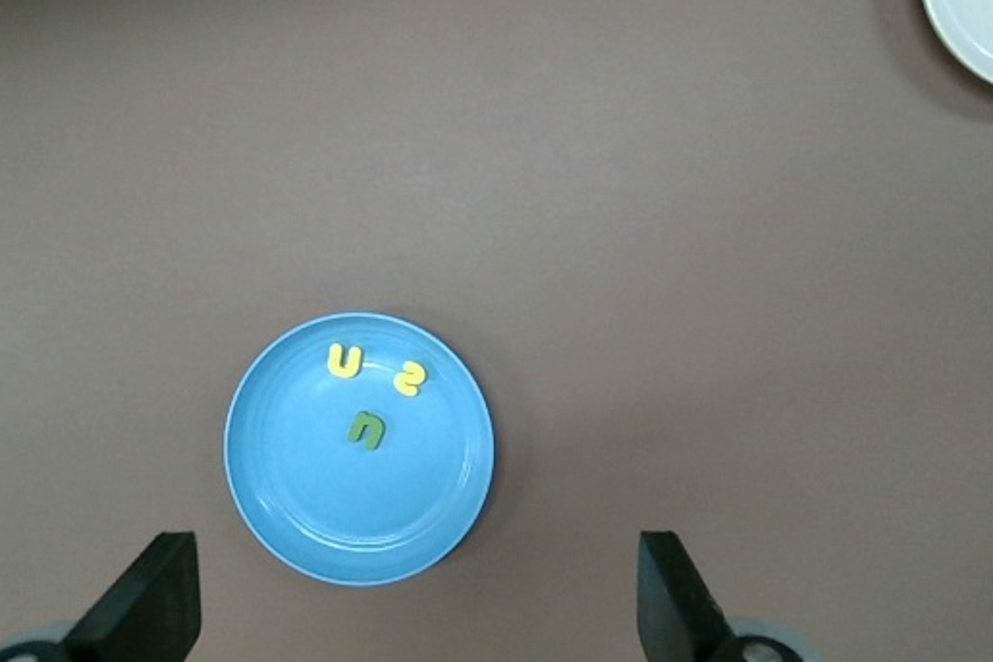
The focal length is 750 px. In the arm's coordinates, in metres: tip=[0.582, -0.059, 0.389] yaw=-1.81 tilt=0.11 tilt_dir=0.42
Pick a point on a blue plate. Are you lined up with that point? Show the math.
Blue plate: at (357, 454)
Where the gripper would land: (492, 345)
Offset right in the picture ≈ -0.102 m
Offset up in the picture ≈ -0.078 m
Picture right, in the arm's axes = (cos(yaw), sin(yaw)) = (cos(-1.81), sin(-1.81)) = (-0.237, -0.972)
Picture up, in the arm's axes = (-sin(yaw), cos(yaw)) = (0.972, -0.237)
Move = offset right × picture right + offset up × picture up = -0.102 × (-0.237, -0.972) + (-0.078) × (0.972, -0.237) = (-0.052, 0.118) m
Target = tip + move = (0.582, -0.059) + (-0.052, 0.118) = (0.530, 0.059) m
Distance to move = √((-0.052)² + 0.118²) = 0.129 m
Lined up (within 0.02 m)? 0.129 ≥ 0.02, so no
